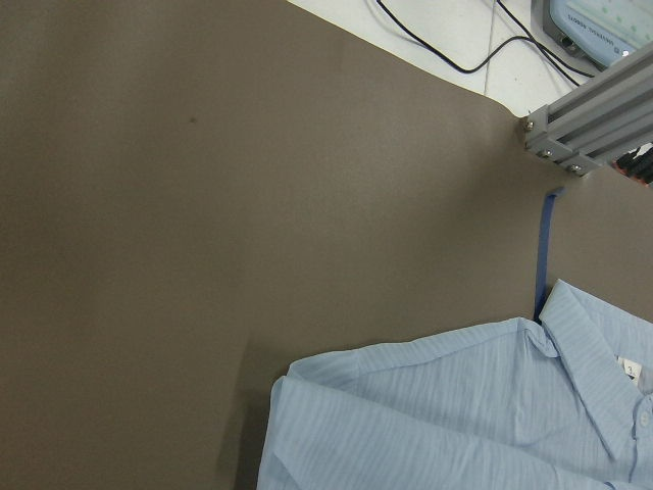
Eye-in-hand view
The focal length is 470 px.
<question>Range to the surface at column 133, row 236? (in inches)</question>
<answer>10.0 inches</answer>
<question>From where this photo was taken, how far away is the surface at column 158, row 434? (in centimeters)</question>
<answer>23.6 centimeters</answer>
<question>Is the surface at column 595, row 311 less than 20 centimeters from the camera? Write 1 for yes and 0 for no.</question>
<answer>0</answer>
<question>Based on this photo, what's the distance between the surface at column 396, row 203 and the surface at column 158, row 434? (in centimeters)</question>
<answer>20.3 centimeters</answer>
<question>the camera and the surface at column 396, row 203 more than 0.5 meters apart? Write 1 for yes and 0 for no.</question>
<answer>0</answer>
